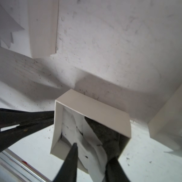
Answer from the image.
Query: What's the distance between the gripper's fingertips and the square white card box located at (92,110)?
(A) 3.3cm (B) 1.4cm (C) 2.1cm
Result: A
